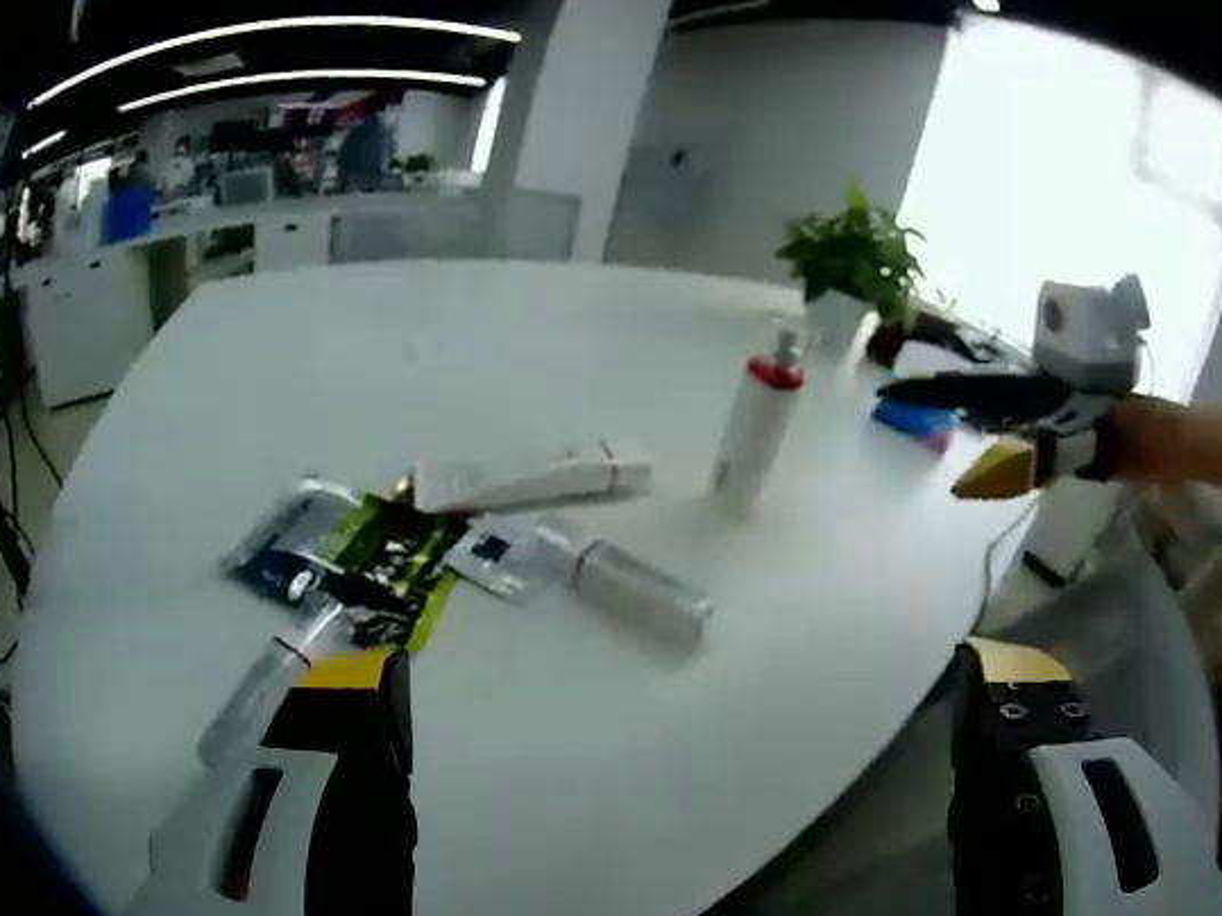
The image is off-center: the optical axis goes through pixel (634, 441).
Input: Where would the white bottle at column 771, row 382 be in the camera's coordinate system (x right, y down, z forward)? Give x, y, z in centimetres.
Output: (7.7, -4.7, 34.0)
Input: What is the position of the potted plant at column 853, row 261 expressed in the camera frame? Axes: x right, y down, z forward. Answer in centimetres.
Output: (39.5, -39.0, 90.7)
